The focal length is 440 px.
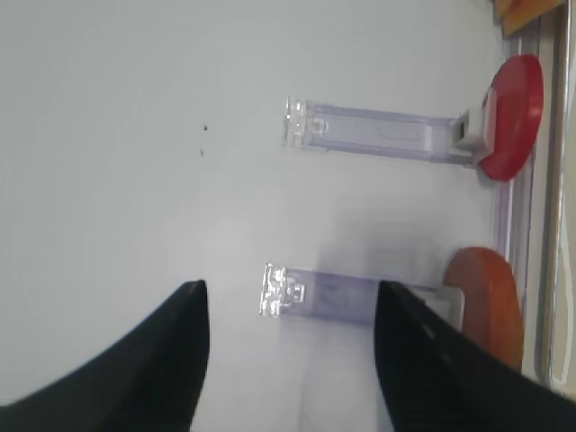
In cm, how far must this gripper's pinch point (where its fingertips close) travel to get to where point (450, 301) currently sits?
19.9

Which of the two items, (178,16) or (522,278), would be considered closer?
(522,278)

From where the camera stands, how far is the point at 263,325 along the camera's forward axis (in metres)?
0.328

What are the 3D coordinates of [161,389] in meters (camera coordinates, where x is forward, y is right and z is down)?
(0.081, -0.023, 0.035)

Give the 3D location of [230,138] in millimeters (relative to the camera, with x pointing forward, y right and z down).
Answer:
(348, -46, -46)

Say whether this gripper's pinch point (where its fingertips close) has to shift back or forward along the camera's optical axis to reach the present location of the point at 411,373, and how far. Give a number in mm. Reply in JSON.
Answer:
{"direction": "back", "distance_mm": 31}

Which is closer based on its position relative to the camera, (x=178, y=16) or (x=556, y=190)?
(x=556, y=190)

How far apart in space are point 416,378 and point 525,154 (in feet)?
0.745

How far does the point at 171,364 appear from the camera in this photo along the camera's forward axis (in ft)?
0.286

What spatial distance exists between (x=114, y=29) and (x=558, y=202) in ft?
1.218

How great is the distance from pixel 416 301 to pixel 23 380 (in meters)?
0.341

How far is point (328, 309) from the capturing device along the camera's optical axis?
32.7 centimetres

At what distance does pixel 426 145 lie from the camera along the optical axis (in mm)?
340

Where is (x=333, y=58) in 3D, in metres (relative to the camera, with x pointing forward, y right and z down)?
(0.354, 0.036, -0.110)

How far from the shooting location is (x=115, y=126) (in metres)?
0.354

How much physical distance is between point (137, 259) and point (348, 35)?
242mm

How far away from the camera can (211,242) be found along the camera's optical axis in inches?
13.28

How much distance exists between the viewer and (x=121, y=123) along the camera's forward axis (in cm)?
35.4

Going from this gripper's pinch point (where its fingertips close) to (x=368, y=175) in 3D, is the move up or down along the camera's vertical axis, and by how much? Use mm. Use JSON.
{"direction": "up", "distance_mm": 43}

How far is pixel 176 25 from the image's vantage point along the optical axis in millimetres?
364

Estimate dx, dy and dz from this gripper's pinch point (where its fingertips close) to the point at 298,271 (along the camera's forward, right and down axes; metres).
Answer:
(0.210, 0.006, 0.029)

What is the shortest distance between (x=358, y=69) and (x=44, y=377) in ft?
1.097

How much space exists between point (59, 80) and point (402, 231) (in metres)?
0.299

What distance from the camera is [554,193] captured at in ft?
1.074
